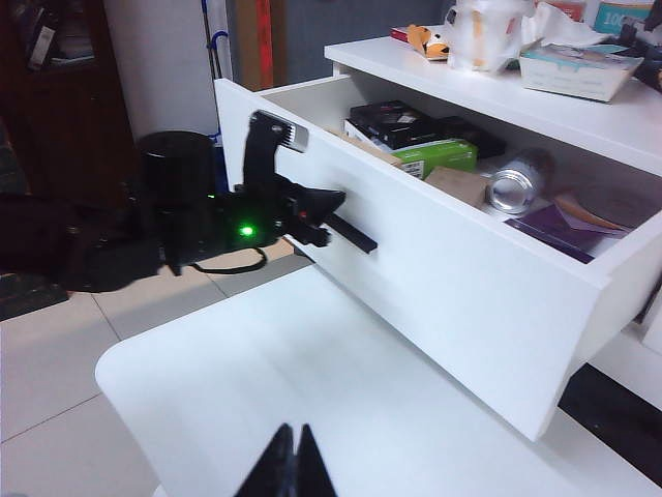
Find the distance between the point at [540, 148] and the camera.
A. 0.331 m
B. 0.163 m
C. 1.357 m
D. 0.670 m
D.
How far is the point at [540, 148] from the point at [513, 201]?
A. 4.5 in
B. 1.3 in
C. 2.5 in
A.
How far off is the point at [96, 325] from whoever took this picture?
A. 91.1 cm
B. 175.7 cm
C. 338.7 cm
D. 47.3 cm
B.
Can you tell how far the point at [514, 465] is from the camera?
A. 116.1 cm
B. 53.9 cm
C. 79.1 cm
B.
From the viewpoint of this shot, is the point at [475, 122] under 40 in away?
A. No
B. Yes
B.
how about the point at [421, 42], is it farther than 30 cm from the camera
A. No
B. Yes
B.
